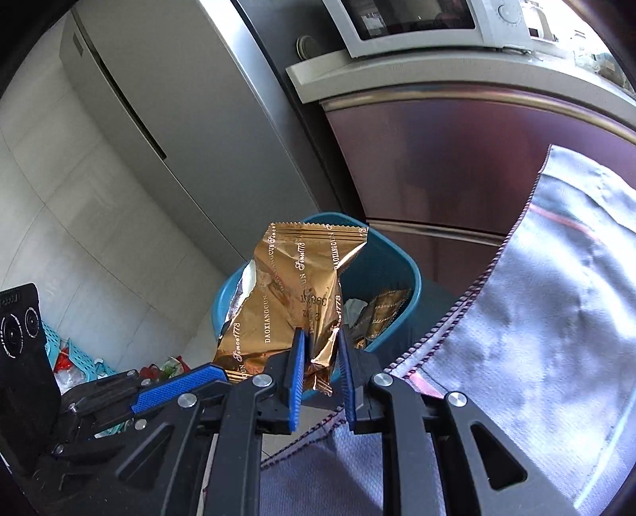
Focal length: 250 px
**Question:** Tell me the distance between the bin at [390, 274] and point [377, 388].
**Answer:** approx. 18.9 centimetres

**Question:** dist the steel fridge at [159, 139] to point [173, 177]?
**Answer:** approx. 17.5 centimetres

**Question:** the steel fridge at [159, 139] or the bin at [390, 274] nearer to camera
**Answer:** the bin

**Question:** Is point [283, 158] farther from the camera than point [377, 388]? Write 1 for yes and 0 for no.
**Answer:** 1

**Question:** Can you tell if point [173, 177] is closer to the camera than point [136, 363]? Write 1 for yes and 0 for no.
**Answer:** 1

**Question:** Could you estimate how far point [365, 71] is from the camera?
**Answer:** approx. 29.2 centimetres

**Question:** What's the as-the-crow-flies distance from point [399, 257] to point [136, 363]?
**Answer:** approx. 147.0 centimetres

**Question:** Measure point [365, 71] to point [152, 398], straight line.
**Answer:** approx. 47.7 centimetres

